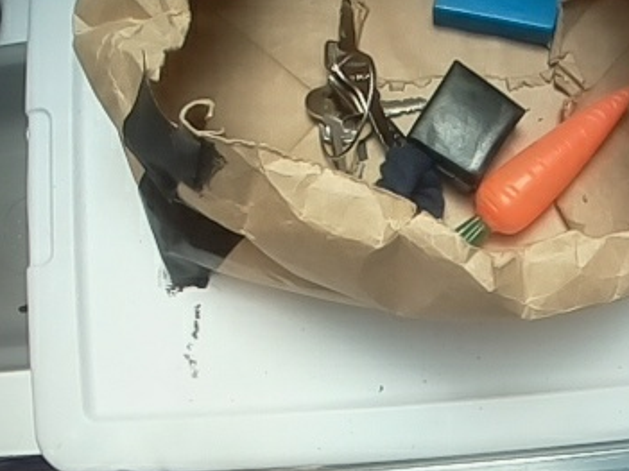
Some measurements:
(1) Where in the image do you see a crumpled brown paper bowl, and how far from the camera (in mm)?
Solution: (361, 248), 189 millimetres
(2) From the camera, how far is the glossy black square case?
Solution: 282 millimetres
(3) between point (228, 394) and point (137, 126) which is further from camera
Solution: point (228, 394)
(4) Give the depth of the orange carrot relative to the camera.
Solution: 271 millimetres
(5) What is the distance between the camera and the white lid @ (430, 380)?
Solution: 288 millimetres
